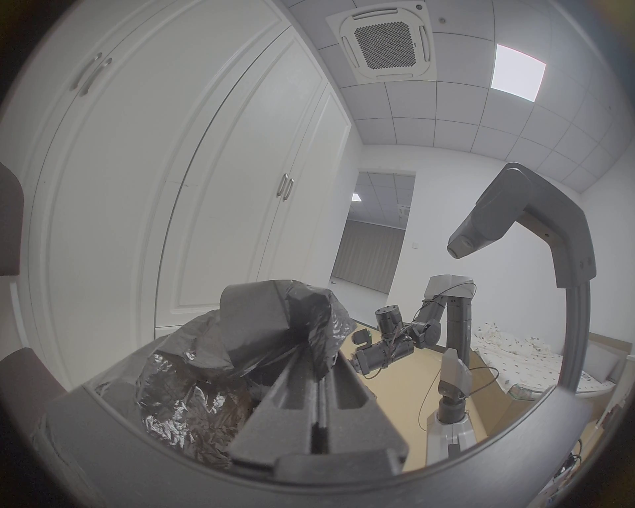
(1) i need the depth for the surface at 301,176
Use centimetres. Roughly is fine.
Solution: about 80 cm
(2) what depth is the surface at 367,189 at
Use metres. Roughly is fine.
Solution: about 4.27 m
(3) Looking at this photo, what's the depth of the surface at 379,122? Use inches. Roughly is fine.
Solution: about 82 in
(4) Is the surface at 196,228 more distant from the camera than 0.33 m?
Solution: yes
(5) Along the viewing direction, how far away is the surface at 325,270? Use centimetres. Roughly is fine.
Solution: about 271 cm
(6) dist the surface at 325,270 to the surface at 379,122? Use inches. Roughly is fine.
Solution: about 96 in
